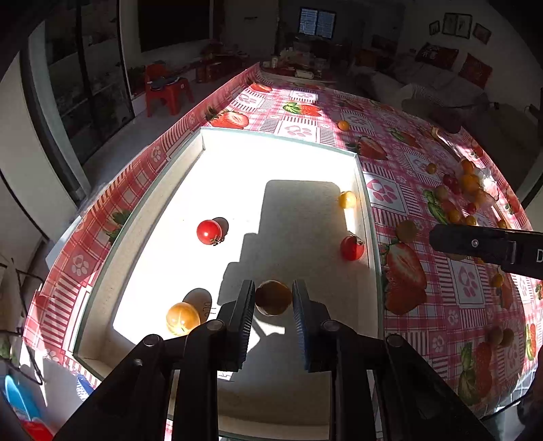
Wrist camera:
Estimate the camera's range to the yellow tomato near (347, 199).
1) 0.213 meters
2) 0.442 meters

1

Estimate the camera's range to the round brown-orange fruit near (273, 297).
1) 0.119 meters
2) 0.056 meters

1

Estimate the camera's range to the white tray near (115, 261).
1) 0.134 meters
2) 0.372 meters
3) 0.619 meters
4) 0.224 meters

1

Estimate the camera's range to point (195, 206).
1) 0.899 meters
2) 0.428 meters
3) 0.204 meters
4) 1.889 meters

3

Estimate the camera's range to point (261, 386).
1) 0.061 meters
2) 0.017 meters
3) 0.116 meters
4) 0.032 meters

3

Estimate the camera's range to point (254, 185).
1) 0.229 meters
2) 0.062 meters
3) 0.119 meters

1

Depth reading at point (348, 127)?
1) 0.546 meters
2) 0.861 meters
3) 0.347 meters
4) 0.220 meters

3

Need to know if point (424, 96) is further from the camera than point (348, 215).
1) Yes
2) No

1

